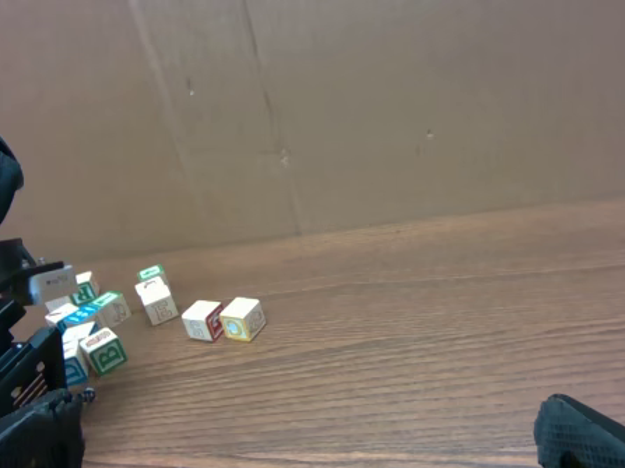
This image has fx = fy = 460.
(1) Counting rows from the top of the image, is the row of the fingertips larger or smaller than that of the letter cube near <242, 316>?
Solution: larger
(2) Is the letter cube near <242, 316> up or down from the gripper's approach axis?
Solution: down
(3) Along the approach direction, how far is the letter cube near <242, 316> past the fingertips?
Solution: 29.5 cm
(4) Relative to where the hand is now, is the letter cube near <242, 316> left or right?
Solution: left
